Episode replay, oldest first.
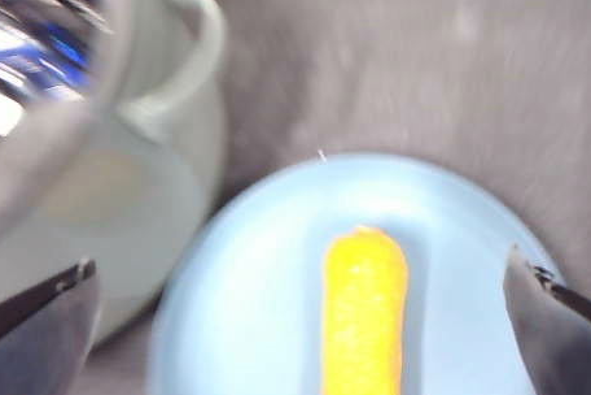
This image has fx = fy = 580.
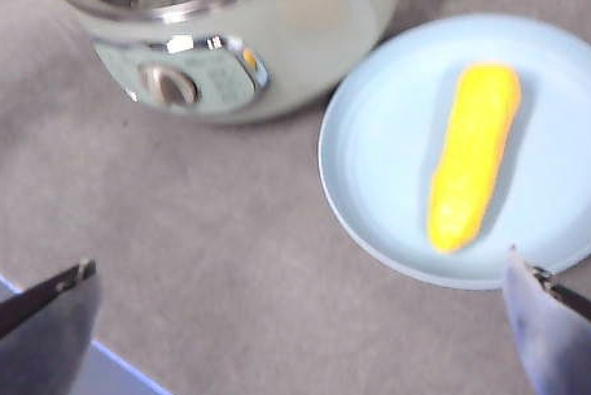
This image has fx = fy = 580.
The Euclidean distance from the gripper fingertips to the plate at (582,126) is 305 millimetres.
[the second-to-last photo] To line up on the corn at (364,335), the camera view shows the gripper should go down.
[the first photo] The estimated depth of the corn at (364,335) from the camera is 260 millimetres.
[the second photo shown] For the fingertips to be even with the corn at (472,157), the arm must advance 216 millimetres.
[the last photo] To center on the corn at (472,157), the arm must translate right.
